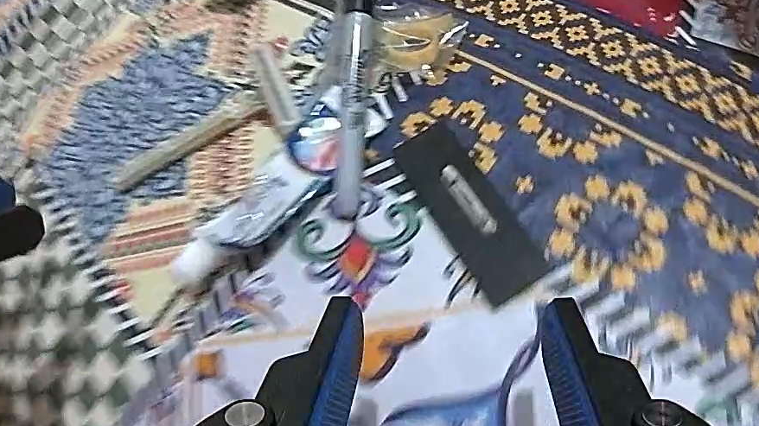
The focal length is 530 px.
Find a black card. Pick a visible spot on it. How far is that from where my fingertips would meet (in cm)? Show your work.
Where the fingertips would meet: pixel (450, 329), depth ≈ 12.9 cm
Black card: pixel (459, 198), depth ≈ 19.4 cm
Forward = object depth − fingertip depth = 19.4 − 12.9 = 6.5 cm
Right of the fingertips ≈ 0.4 cm
Down from the fingertips ≈ -3.1 cm
Straight-line distance = √(forward² + right² + down²) = √(6.5² + 0.4² + (-3.1)²) = 7.2 cm
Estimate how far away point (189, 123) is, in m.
0.24
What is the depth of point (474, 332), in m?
0.17
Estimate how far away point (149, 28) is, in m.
0.30
